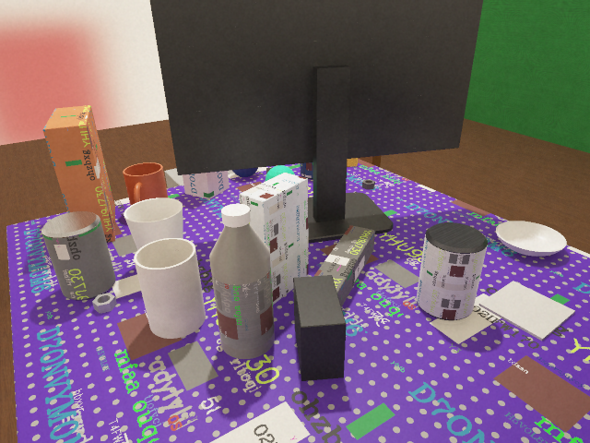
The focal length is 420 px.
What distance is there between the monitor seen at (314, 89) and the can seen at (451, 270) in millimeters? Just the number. 358
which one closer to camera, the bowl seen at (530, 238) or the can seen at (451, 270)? can
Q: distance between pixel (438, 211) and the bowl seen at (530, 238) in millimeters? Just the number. 169
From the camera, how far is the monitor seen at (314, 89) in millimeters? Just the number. 678
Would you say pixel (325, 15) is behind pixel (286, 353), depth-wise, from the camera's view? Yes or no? Yes
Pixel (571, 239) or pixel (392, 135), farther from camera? pixel (571, 239)
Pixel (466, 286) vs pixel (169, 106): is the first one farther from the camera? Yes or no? No
